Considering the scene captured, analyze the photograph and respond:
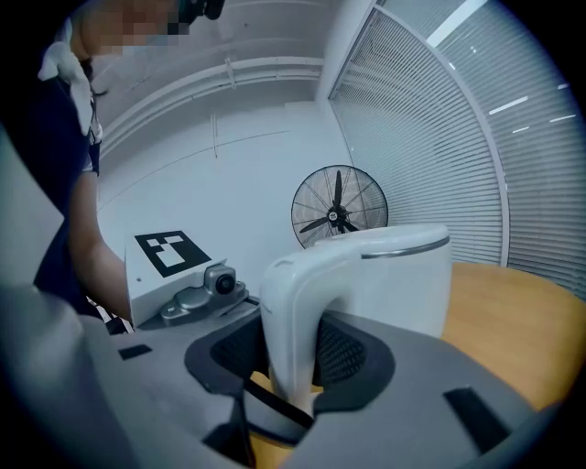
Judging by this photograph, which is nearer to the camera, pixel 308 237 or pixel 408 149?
pixel 408 149

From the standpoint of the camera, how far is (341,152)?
126.8cm

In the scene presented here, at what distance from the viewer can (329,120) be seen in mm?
1293

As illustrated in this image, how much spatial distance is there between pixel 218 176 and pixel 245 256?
2.961 feet

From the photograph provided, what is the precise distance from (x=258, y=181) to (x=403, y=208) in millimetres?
1313

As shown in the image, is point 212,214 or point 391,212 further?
point 212,214

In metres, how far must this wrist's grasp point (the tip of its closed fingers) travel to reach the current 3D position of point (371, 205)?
1.006

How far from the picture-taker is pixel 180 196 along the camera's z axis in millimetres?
1259

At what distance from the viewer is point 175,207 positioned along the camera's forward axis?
49.35 inches

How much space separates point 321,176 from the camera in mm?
1021

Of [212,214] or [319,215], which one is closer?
[319,215]

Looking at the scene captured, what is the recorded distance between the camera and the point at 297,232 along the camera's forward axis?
1228 mm

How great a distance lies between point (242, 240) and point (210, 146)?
1.160m

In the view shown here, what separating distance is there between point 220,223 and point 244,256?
42.2 cm

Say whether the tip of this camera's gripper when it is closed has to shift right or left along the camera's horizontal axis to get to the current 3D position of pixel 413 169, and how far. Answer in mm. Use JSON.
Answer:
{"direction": "right", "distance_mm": 743}

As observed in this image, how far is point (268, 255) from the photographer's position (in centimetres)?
139.7

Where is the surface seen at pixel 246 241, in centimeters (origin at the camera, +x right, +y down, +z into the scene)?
(-47.4, 5.4, 136.7)

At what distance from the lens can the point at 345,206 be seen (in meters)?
1.000

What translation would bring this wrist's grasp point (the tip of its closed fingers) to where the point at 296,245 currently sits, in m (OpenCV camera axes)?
(0.037, 0.040, 1.321)

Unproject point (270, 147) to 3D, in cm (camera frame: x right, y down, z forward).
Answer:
(-25.1, -97.3, 136.8)

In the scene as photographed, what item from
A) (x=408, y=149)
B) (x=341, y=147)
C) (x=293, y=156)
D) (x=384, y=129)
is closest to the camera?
(x=408, y=149)

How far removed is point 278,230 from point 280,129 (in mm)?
1179

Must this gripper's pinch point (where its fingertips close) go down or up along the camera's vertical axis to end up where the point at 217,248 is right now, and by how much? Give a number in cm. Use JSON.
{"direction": "down", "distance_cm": 7.8}

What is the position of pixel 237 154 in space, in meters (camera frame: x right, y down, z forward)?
(-0.608, -0.893, 1.326)

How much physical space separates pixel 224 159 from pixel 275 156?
1.821 feet

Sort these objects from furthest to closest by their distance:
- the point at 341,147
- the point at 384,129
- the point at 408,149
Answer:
the point at 341,147
the point at 384,129
the point at 408,149

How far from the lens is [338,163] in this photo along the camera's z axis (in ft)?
4.760
